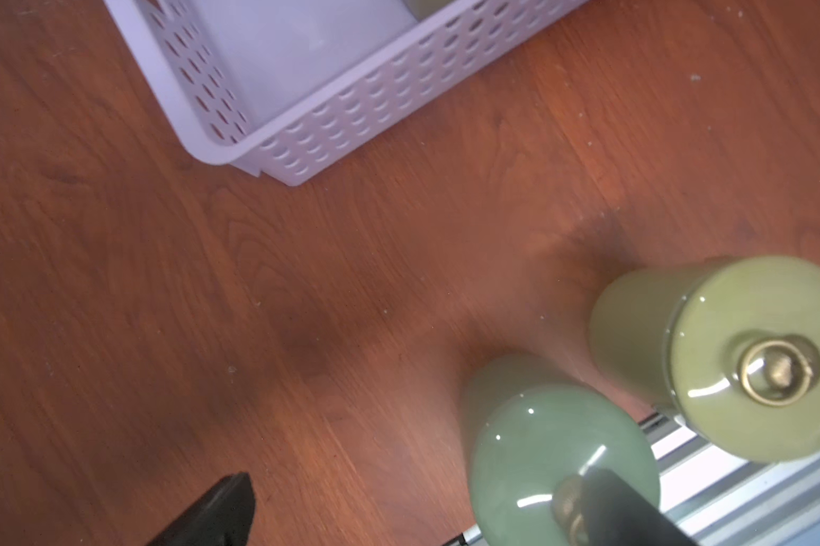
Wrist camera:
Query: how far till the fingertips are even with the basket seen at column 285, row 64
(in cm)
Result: 21.3 cm along the approach axis.
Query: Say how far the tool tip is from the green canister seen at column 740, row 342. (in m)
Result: The gap is 0.134 m.
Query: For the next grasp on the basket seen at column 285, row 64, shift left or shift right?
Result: I'd say left.
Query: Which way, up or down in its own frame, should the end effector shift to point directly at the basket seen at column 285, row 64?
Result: Go up.
